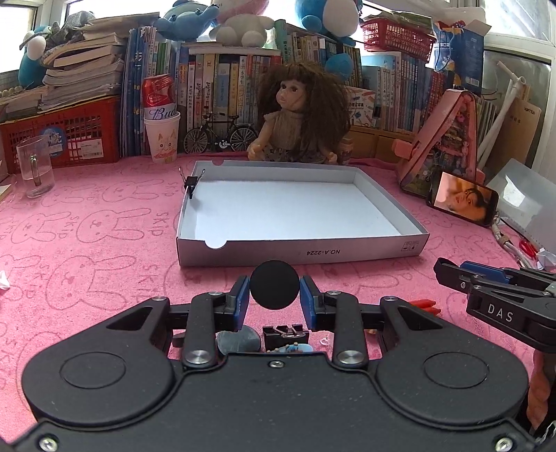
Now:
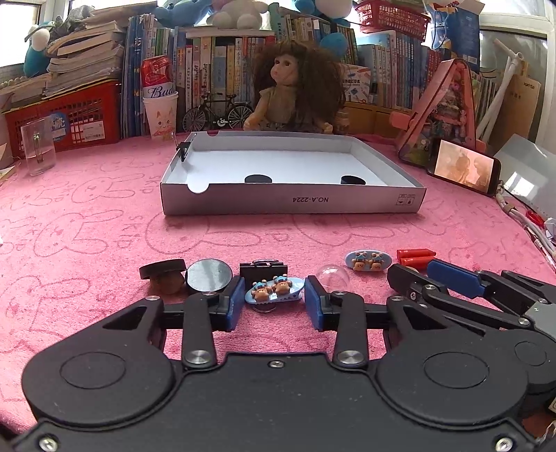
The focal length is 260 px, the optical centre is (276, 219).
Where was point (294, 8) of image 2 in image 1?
[301, 25]
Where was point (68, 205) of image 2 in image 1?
[75, 244]
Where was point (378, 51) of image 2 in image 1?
[383, 74]
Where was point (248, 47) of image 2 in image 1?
[252, 66]
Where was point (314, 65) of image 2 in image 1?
[322, 93]
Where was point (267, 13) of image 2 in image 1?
[272, 29]
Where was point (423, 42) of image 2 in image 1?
[427, 64]
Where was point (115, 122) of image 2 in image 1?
[114, 141]
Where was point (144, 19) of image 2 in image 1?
[146, 32]
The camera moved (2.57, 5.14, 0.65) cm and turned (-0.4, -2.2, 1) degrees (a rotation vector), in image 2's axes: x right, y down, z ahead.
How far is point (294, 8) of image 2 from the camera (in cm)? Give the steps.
Match in image 1: (301, 25)
Lens distortion: too large to triangulate
Depth by eye: about 49.0 cm
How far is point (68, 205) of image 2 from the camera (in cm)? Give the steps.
Match in image 1: (75, 244)
Lens distortion: too large to triangulate
Depth by eye: about 25.0 cm
